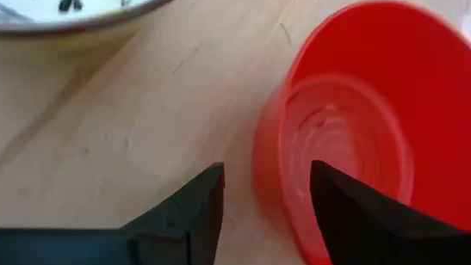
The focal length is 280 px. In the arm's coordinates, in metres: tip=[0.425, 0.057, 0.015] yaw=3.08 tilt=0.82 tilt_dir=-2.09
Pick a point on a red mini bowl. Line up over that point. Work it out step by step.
Red mini bowl: pixel (387, 107)
Spot straight below the gripper: (255, 175)
Gap right in the picture ≈ 0.075 m
Gap up in the picture ≈ 0.041 m
Picture right, in the arm's axes = (cos(yaw), sin(yaw)) = (cos(3.08), sin(3.08)) = (-0.998, 0.062)
Picture up, in the arm's axes = (-sin(yaw), cos(yaw)) = (-0.062, -0.998)
Move = gap right * picture right + gap up * picture up = 0.075 * (-0.998, 0.062) + 0.041 * (-0.062, -0.998) = (-0.077, -0.036) m
Target = tip + move = (0.425, 0.057) + (-0.077, -0.036) = (0.348, 0.021) m
Distance to move = sqrt((-0.077)^2 + (-0.036)^2) = 0.085 m
Lined up already (within 0.02 m)? 0.085 >= 0.02, so no
